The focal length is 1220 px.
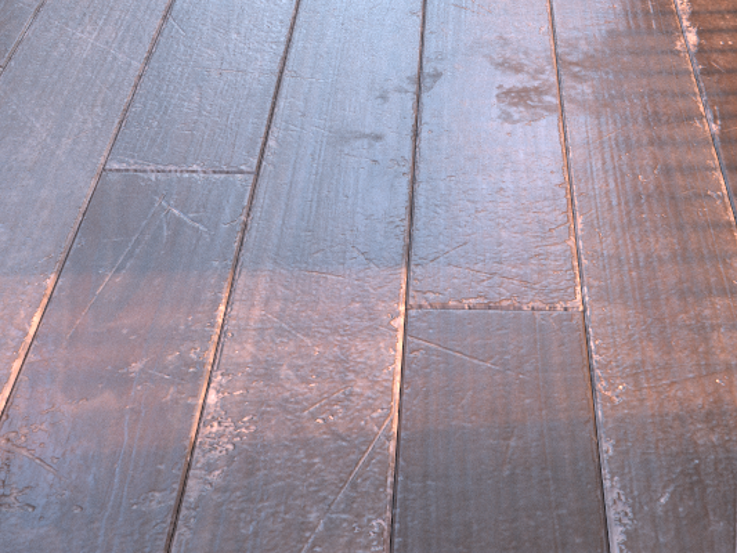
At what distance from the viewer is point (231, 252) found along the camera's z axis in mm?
2346

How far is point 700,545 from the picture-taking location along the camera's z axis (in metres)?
1.80

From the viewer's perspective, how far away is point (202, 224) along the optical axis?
2.41 meters

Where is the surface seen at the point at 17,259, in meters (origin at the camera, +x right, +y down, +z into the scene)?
(-0.65, -0.03, 2.35)

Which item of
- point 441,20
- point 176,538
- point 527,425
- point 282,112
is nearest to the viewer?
point 176,538

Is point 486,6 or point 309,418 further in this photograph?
point 486,6

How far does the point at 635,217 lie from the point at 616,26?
771 mm

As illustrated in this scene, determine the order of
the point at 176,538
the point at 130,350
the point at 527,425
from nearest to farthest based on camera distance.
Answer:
the point at 176,538, the point at 527,425, the point at 130,350

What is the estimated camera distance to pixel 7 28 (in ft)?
9.92

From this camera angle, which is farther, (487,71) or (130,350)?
(487,71)

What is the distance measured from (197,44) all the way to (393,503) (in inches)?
57.1

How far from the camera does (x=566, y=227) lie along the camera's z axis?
2.37 meters

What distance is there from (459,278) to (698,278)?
446 millimetres

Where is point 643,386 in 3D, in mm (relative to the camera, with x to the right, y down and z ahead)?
(462, 185, 2044)

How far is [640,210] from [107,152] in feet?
3.67

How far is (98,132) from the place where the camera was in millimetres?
2668

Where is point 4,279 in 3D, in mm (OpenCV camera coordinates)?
(-663, 4, 2307)

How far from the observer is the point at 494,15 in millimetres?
3021

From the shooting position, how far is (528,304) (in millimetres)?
2207

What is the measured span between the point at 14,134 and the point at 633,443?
1.49m

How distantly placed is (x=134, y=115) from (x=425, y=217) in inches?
28.9

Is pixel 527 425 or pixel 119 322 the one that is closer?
pixel 527 425

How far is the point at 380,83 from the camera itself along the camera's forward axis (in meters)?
2.79
